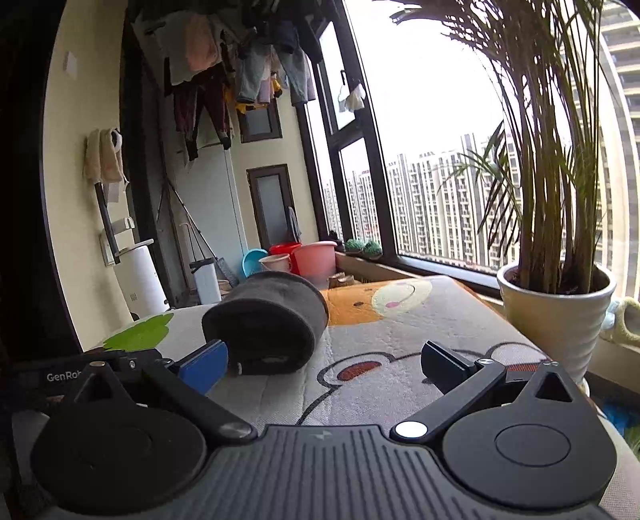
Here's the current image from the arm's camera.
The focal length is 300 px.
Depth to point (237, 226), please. That's 281.3 cm.
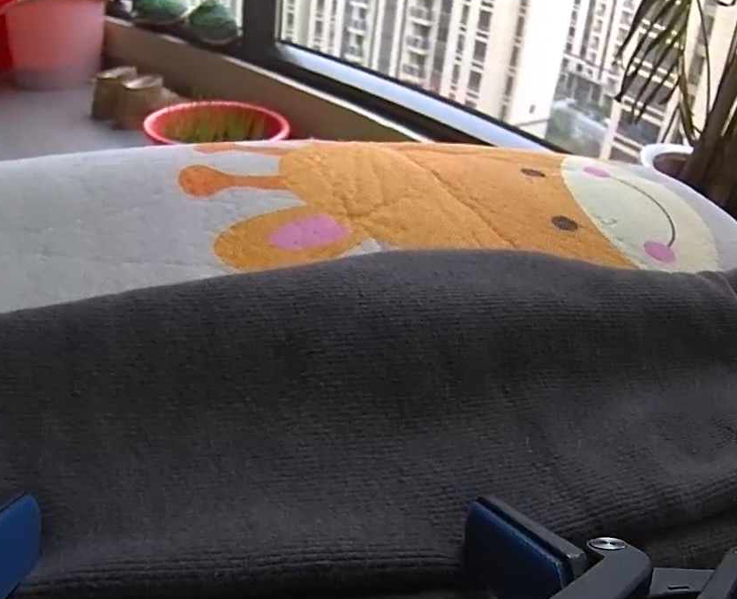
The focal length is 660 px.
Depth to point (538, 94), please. That's 129.3 cm.
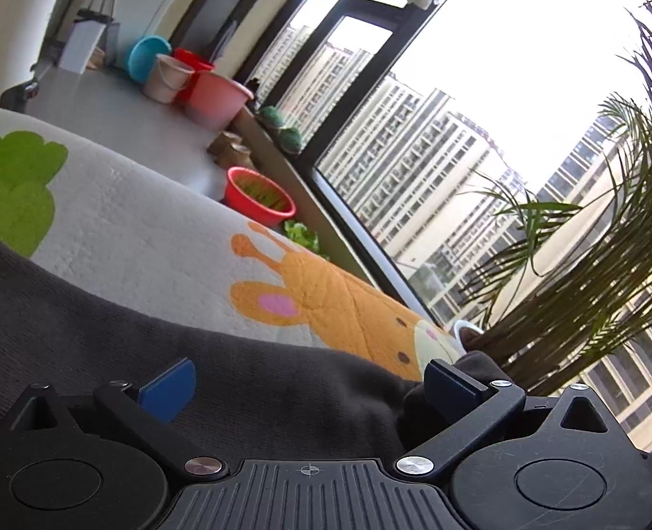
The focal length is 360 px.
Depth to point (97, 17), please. That's 136.1 cm.
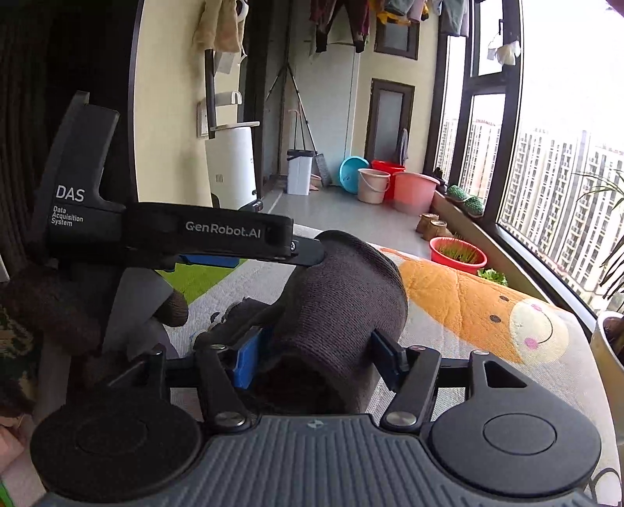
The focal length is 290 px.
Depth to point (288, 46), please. That's 210.9 cm.
